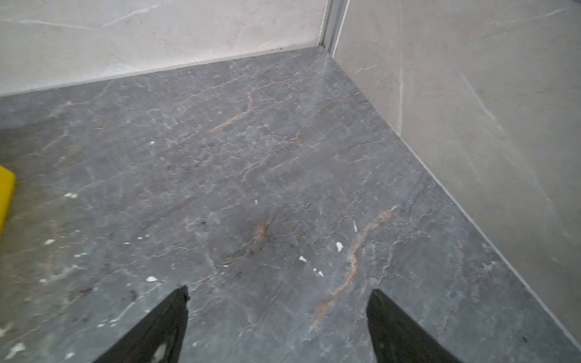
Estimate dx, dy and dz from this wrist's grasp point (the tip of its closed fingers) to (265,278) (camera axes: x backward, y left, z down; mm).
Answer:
(-124, 16, 49)

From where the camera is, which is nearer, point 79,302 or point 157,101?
point 79,302

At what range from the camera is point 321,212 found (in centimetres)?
26.0

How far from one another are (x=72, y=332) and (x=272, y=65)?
44.9 cm

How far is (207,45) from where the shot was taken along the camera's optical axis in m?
0.393

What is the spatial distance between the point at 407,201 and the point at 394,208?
0.081 ft

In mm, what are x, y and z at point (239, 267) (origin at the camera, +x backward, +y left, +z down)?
(-222, 45, 90)

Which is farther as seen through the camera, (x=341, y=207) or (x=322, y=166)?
(x=322, y=166)

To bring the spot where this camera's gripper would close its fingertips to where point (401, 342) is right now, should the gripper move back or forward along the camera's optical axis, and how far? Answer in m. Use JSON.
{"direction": "back", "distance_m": 0.023}

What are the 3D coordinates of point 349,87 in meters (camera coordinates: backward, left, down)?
(-0.394, -0.132, -0.166)

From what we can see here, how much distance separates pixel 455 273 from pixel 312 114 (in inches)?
10.91

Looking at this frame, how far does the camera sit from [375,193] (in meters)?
0.280

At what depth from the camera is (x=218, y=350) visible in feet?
0.613

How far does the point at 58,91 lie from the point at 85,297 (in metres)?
0.328

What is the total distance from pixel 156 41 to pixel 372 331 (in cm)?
47.6

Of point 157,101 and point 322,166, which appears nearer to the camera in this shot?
point 322,166

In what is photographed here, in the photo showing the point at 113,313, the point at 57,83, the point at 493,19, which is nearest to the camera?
the point at 113,313

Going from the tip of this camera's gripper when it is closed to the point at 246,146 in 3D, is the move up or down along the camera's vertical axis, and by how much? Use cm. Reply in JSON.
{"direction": "up", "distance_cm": 9.7}

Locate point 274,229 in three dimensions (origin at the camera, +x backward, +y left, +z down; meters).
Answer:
(-0.245, 0.008, 0.056)

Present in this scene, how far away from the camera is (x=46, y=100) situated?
32.0 centimetres

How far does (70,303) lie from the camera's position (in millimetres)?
195

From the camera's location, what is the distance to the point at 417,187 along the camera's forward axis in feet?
0.955

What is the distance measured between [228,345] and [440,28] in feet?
1.520

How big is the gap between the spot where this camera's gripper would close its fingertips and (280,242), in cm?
14.5

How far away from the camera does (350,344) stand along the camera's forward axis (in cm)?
19.7

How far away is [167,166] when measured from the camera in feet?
0.906

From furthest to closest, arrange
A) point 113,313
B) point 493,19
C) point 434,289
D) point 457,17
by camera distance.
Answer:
point 457,17 → point 493,19 → point 434,289 → point 113,313
